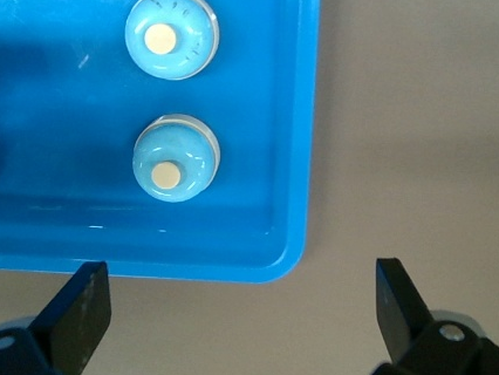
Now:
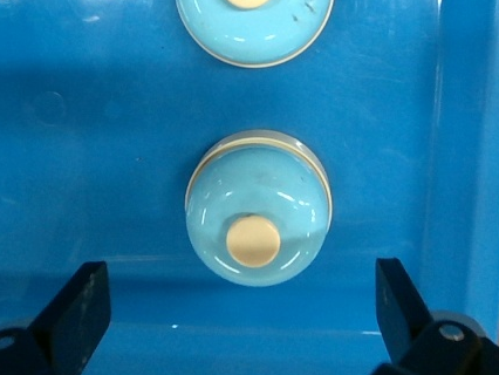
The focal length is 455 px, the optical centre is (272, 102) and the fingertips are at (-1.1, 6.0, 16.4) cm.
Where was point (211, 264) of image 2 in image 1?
[146, 189]
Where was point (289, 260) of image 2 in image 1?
[190, 186]
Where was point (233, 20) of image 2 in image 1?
[154, 59]
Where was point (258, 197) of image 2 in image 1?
[169, 152]
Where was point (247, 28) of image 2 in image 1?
[162, 63]
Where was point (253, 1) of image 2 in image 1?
[163, 51]
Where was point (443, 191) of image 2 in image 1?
[278, 150]
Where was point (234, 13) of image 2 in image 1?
[155, 55]
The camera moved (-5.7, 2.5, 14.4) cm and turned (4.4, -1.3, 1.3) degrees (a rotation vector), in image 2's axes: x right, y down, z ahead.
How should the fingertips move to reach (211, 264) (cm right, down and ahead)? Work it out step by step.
In image 1: (146, 189)
Lens distortion: small
Without the rotation = (146, 189) rotated by (-4.4, 1.3, -1.3) degrees = (157, 228)
Parallax in x = 157 - 211 = -54 px
Pixels from centre = 157 - 272 = -115 px
Depth = (focal length · move right - pixels from centre · move ahead) / parallax = (455 · (-5.7) - (-115) · 14.4) / (-54) = (-2593.5 - (-1656)) / (-54) = -937.5 / (-54) = 17.4 cm
Right of the camera = (x - centre x) · depth / focal length = (211 - 272) · 17.4 / 455 = -2.3 cm
Down from the camera = (y - centre y) · depth / focal length = (264 - 102) · 17.4 / 455 = 6.2 cm
Offset = (right, down, depth) - fingertips = (-2.3, 6.2, 17.4) - (-1.1, 6.0, 16.4) = (-1.2, 0.2, 1.0) cm
Is that point where the fingertips would close? maybe
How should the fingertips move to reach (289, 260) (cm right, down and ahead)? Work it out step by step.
In image 1: (190, 186)
Lens distortion: small
Without the rotation = (190, 186) rotated by (-4.4, 1.3, -1.3) degrees = (202, 224)
Parallax in x = 202 - 289 = -87 px
Pixels from centre = 202 - 272 = -70 px
Depth = (focal length · move right - pixels from centre · move ahead) / parallax = (455 · (-5.7) - (-70) · 14.4) / (-87) = (-2593.5 - (-1008)) / (-87) = -1585.5 / (-87) = 18.2 cm
Right of the camera = (x - centre x) · depth / focal length = (289 - 272) · 18.2 / 455 = 0.7 cm
Down from the camera = (y - centre y) · depth / focal length = (260 - 102) · 18.2 / 455 = 6.3 cm
Offset = (right, down, depth) - fingertips = (0.7, 6.3, 18.2) - (-1.1, 6.0, 16.4) = (1.8, 0.3, 1.8) cm
Is that point where the fingertips would close? no
